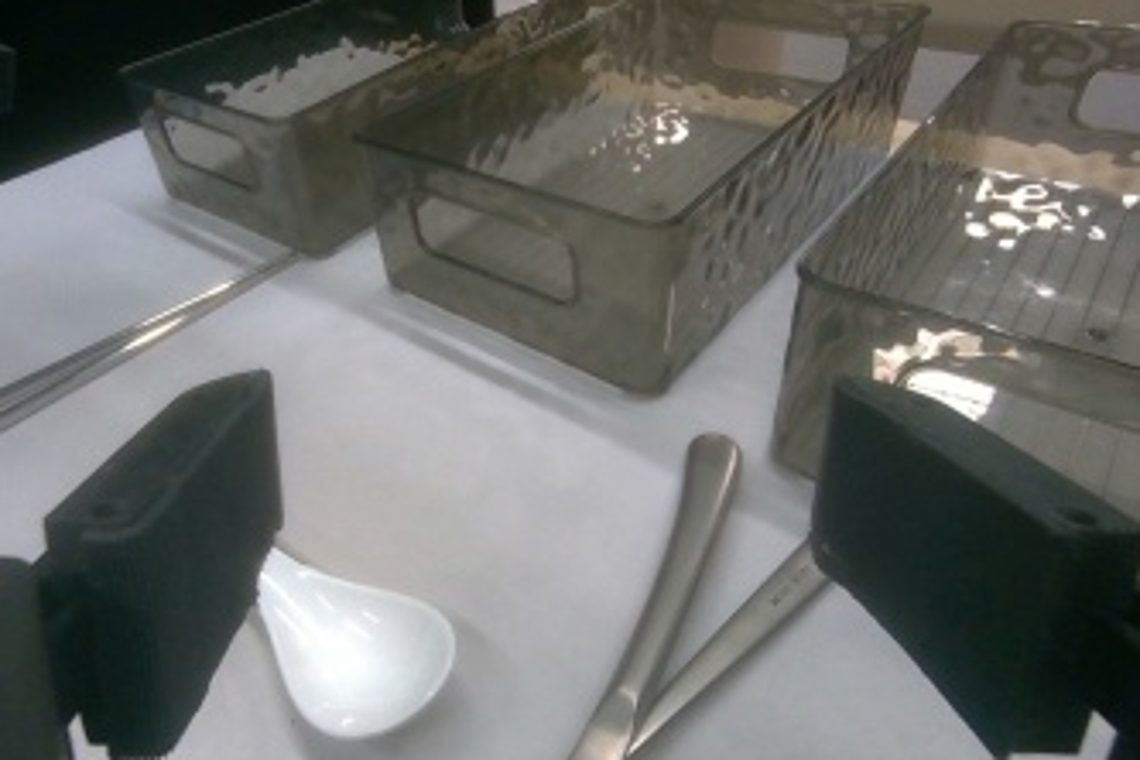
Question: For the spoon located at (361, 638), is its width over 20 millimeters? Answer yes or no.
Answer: yes

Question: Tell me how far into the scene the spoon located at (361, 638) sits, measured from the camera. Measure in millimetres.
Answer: roughly 219 millimeters

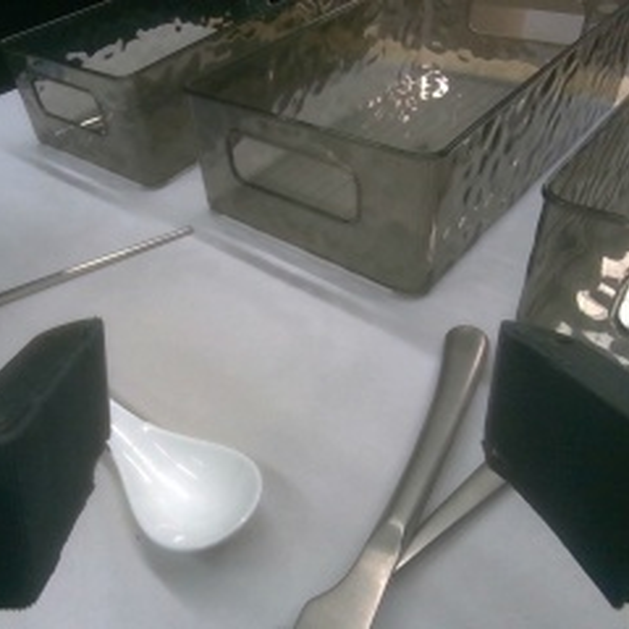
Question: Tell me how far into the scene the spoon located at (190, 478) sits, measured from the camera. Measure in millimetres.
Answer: roughly 219 millimeters

